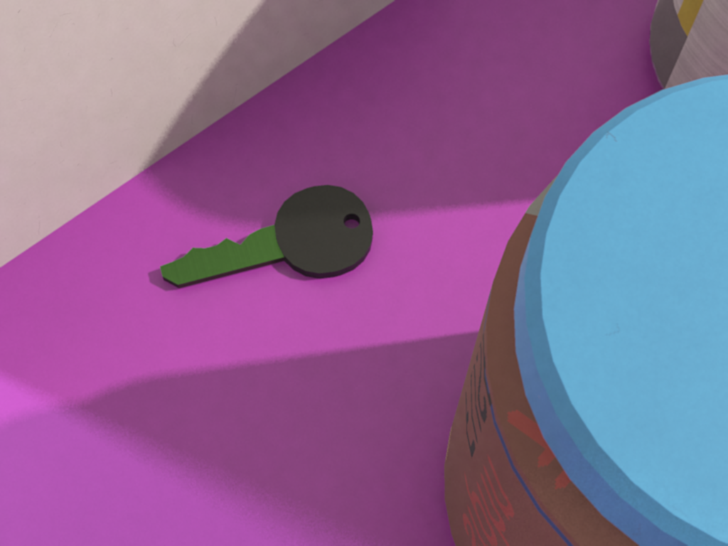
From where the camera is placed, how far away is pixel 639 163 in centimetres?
18.1

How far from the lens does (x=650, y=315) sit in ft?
0.56

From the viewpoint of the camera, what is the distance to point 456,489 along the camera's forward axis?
241mm

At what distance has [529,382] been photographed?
176 mm

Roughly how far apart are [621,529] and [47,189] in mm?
161

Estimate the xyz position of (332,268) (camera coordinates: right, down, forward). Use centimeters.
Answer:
(-0.7, -0.1, 28.7)

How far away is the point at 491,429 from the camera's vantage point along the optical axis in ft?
0.63

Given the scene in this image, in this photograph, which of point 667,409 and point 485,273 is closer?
point 667,409

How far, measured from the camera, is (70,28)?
24.1 cm

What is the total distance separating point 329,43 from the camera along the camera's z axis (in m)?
0.32

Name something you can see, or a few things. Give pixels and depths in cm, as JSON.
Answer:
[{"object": "key", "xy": [290, 240], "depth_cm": 29.0}]

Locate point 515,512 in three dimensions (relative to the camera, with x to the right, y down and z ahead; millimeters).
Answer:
(24, 38, 197)

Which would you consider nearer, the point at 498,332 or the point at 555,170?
the point at 498,332

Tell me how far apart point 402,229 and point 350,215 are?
0.01 m

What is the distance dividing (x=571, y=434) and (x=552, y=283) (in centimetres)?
2.2

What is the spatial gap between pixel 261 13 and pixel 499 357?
128mm

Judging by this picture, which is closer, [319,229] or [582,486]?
[582,486]

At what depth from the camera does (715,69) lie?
28.3 cm
